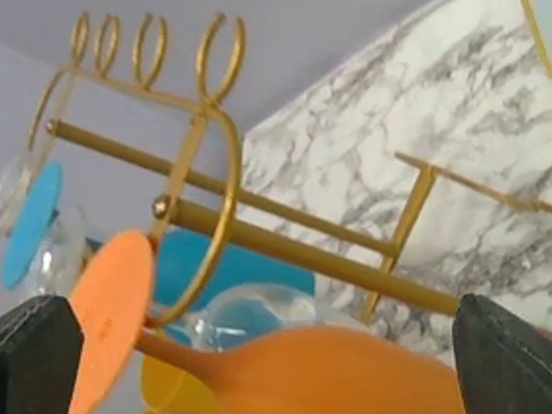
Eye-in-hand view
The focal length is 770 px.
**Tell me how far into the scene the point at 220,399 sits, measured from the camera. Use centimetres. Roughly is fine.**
The depth is 31 cm.

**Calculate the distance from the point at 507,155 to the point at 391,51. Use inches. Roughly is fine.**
Around 10 in.

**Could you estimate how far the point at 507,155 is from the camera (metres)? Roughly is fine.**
It's roughly 0.62 m from the lens.

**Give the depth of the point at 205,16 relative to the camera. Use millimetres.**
Somewhere near 861 mm.

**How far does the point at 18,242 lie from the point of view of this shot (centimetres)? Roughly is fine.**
The depth is 42 cm.

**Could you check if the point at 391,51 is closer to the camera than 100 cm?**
yes

